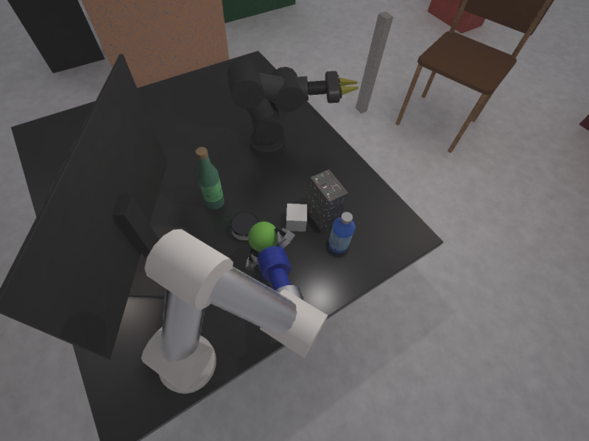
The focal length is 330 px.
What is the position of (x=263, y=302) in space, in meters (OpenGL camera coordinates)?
(-0.057, -0.153, -0.626)

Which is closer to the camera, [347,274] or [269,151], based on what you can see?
[347,274]

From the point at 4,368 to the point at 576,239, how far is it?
109.61 inches

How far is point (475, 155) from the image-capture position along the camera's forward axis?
2.116 metres

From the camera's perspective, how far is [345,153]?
4.006ft

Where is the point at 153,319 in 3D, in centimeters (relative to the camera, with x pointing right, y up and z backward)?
(-36.8, -25.8, -87.3)

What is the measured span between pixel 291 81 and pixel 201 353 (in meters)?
0.816

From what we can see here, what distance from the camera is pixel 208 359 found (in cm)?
75.3

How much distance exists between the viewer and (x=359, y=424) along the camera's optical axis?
1304mm

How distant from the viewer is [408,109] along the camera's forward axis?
232.8 centimetres

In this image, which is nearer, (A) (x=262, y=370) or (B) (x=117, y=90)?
(B) (x=117, y=90)

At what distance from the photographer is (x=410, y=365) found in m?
1.428

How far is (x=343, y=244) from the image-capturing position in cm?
95.4

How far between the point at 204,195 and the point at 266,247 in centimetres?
28.9

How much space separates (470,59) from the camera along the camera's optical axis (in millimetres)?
1871

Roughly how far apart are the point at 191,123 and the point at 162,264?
86.9 centimetres

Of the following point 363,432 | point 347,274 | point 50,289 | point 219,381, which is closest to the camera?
point 50,289
